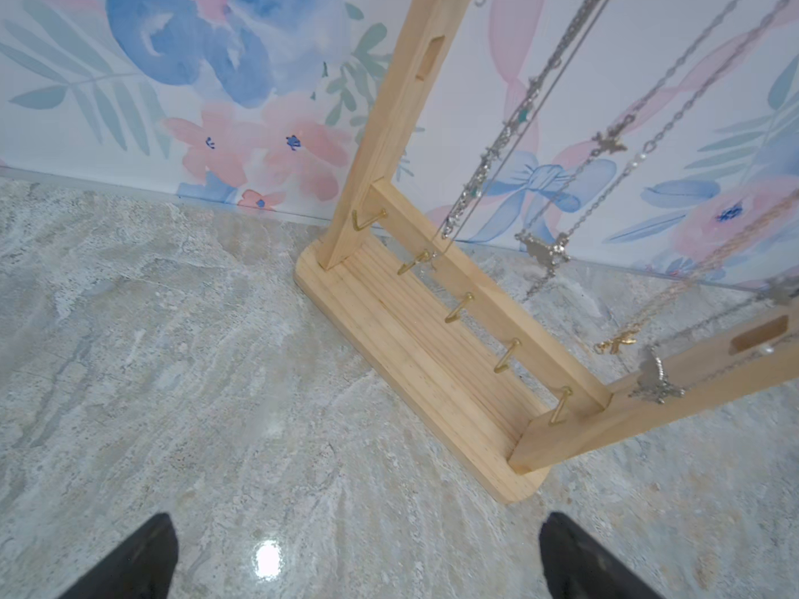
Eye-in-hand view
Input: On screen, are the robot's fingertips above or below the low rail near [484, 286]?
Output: The robot's fingertips appear below the low rail near [484, 286] in the image.
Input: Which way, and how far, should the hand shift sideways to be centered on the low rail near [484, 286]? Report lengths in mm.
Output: Probably 79 millimetres right.
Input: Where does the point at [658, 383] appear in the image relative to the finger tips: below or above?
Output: The point at [658, 383] appears above the finger tips in the image.
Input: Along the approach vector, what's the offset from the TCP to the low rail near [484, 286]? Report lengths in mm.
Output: About 163 millimetres, forward only.
